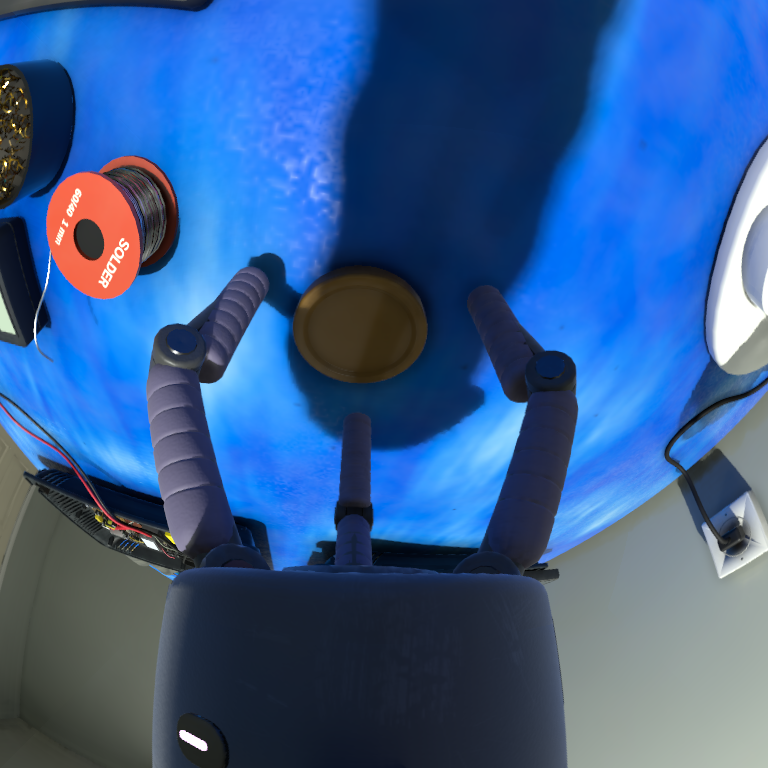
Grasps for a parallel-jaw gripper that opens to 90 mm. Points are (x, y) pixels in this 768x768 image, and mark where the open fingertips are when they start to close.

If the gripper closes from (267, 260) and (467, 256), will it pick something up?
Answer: No

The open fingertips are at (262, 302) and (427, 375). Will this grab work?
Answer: Yes

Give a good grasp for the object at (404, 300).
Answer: [[273, 321], [447, 333]]

